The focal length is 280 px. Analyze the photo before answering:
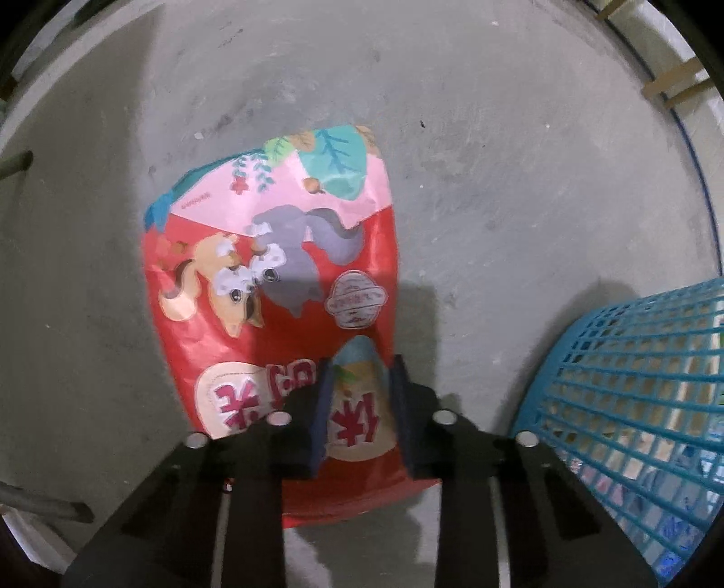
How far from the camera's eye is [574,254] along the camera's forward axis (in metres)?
0.161

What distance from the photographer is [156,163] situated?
13.7cm

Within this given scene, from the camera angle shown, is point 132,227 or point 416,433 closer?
point 416,433

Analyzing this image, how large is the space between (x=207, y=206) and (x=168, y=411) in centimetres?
13.0

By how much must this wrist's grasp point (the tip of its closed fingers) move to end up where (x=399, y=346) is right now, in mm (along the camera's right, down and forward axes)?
(21, -11, 15)

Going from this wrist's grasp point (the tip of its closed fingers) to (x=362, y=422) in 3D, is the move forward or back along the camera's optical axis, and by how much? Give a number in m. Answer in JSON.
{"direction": "back", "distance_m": 0.025}

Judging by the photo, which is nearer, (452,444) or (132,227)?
(452,444)

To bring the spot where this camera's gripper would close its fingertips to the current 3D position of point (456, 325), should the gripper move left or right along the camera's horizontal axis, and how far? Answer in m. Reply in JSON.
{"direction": "right", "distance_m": 0.054}

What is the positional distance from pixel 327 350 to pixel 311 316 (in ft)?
0.048

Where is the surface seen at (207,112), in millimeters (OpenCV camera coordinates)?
(-106, -130, 141)

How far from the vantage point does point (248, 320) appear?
9.9 centimetres

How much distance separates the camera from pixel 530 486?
4.7cm

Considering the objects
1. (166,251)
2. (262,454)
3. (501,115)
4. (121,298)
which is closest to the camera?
(262,454)

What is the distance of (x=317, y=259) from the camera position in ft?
0.339

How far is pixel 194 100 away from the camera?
140 mm

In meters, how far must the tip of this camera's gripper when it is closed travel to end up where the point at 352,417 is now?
0.028

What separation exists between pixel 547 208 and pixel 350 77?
0.557 ft

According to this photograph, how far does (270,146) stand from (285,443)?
10.7cm

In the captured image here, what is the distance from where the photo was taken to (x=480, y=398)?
0.494ft

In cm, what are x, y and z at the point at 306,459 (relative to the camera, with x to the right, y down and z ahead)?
(-1.4, 4.2, 6.4)

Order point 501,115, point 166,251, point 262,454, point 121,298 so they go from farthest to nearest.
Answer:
point 501,115, point 121,298, point 166,251, point 262,454

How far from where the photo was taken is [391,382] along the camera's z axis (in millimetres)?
107

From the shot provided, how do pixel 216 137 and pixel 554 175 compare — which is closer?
pixel 216 137

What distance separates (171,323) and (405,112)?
18.1cm

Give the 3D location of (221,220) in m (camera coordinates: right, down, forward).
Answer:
(-0.053, -0.030, 0.095)

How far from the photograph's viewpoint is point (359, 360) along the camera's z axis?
10.8 centimetres
